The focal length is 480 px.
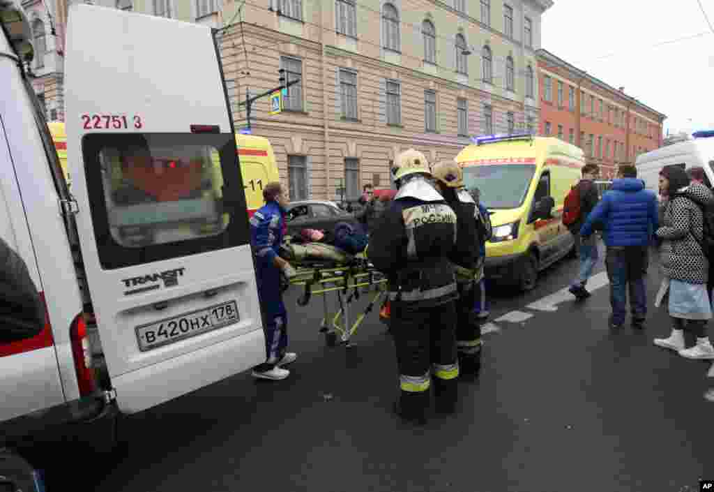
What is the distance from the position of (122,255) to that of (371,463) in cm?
191

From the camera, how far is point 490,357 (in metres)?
4.73

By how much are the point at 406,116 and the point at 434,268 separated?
23233 millimetres

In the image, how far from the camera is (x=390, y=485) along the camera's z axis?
2.73m

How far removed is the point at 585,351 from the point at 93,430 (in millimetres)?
4321

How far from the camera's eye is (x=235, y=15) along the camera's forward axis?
17.0m

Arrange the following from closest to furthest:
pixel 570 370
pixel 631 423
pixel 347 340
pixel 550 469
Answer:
pixel 550 469, pixel 631 423, pixel 570 370, pixel 347 340

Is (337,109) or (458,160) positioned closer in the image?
(458,160)

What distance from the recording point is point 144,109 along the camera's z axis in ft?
9.04

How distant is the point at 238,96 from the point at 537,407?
1720cm

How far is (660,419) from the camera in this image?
11.1 ft

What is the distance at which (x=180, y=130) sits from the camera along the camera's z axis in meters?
2.92

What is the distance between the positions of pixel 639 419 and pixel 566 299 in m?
3.67

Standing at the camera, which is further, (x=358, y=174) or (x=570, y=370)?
(x=358, y=174)

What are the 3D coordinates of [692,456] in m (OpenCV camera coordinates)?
(2.01, 1.26, 2.89)

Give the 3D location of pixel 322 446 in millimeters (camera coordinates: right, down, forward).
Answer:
(-228, 1323, 3186)

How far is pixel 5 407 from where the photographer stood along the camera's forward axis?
199 centimetres

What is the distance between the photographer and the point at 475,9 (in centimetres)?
3017

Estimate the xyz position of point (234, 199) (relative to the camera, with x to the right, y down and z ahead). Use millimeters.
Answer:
(-813, -306, 3201)

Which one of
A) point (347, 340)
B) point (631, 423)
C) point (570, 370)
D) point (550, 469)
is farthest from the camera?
point (347, 340)

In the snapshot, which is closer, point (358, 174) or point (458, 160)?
point (458, 160)

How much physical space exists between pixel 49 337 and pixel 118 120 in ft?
3.96

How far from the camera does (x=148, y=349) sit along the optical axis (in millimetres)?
2775
